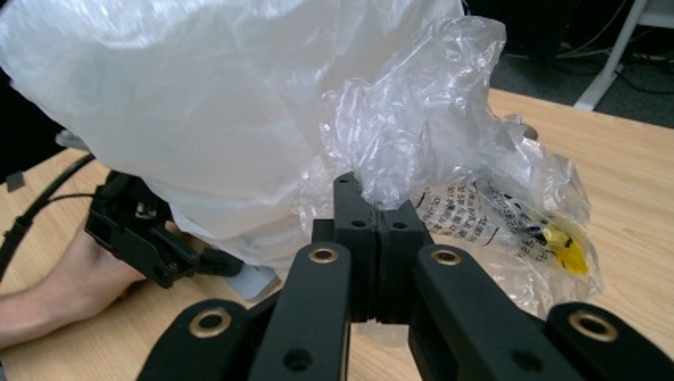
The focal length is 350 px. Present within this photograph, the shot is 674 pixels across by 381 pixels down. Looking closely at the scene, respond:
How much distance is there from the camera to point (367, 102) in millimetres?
124

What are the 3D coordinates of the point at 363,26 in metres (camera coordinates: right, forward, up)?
(0.012, 0.154, 0.073)

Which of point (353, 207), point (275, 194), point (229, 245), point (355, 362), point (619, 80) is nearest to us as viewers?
point (353, 207)

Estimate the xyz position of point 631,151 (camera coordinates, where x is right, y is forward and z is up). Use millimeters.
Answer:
(317, 367, 41)

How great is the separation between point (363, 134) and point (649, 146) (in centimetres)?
41.2

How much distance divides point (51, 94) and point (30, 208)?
20.4 centimetres

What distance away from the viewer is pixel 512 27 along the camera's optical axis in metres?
1.64

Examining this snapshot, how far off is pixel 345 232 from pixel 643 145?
0.44 meters

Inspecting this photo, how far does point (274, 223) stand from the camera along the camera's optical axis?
0.655 ft

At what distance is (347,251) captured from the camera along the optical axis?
75 mm

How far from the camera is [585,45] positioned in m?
1.63

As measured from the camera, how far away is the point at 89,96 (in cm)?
12.9

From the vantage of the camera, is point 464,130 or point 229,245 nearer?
point 464,130

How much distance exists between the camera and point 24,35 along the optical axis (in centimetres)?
12.3

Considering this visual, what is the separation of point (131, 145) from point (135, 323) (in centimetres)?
23.5

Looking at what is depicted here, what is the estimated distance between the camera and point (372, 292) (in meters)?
0.09

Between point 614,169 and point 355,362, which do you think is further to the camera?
point 614,169

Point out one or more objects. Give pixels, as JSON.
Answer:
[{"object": "crumpled clear wrapper", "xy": [429, 135]}]
